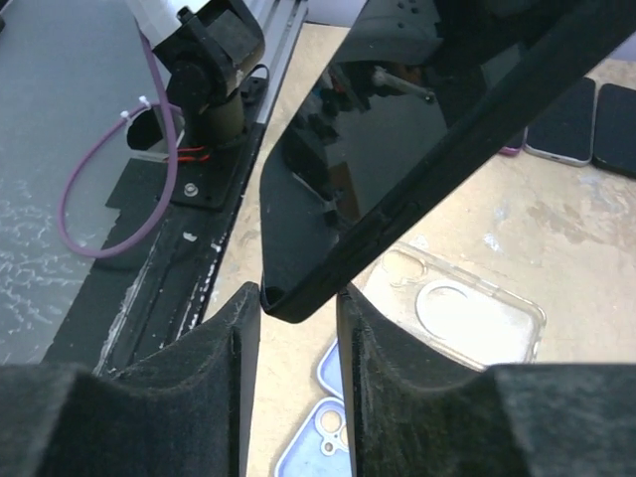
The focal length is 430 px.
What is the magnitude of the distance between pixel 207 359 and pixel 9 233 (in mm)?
426

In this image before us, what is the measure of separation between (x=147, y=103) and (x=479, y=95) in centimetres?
48.7

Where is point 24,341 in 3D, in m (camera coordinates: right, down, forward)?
(-0.244, 0.085, 0.345)

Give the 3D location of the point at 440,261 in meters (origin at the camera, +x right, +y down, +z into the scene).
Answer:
(0.113, 0.022, 0.404)

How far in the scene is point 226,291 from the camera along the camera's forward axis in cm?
38.3

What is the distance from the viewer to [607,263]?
0.41 metres

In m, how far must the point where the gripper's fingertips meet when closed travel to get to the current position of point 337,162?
0.05

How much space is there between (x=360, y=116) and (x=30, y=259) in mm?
389

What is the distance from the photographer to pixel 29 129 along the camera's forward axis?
1.560 feet

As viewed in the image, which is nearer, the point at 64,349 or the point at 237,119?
the point at 64,349

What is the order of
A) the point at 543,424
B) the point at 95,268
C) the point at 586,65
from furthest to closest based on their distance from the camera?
the point at 95,268 > the point at 586,65 > the point at 543,424

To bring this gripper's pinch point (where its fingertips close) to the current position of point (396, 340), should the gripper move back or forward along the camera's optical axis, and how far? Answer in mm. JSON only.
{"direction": "back", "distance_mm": 57}

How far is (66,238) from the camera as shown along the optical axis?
0.40m

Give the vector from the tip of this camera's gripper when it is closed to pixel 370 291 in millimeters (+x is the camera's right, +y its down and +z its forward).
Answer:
(53, 30, 237)

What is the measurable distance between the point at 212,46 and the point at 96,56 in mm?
296

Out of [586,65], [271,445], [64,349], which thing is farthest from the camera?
[64,349]

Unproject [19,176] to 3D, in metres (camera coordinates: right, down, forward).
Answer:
(-0.314, -0.065, 0.440)

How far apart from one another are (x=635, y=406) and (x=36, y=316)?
1.386ft

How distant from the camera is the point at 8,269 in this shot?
381mm

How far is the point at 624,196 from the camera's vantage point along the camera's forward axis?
454 mm

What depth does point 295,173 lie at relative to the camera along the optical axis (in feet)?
0.48

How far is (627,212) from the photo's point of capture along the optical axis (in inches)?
17.41

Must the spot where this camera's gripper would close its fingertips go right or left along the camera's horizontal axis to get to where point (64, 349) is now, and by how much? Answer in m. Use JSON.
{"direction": "left", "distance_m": 0.200}

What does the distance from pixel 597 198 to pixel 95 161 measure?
20.71 inches

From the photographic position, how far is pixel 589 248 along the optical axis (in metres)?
0.42

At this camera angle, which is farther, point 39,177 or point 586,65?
point 39,177

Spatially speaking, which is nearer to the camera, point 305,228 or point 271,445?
point 305,228
